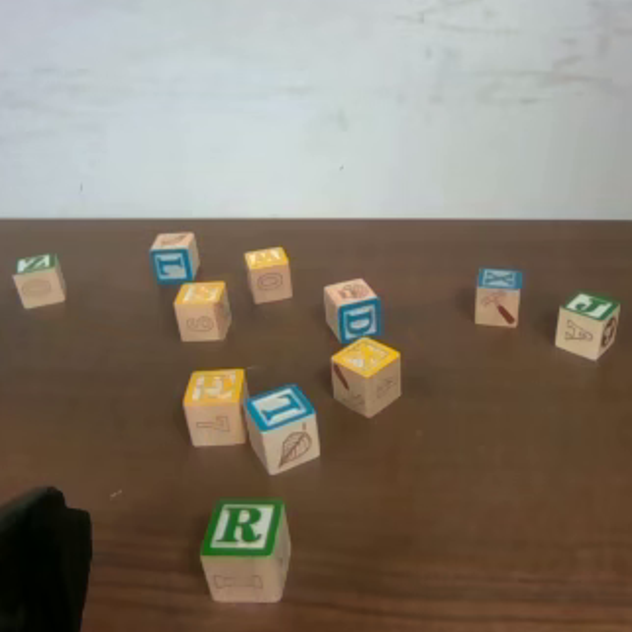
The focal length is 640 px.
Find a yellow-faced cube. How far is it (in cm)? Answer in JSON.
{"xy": [364, 364], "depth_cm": 36.9}
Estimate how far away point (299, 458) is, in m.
0.341
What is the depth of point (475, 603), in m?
0.269
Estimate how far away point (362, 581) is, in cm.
28.0
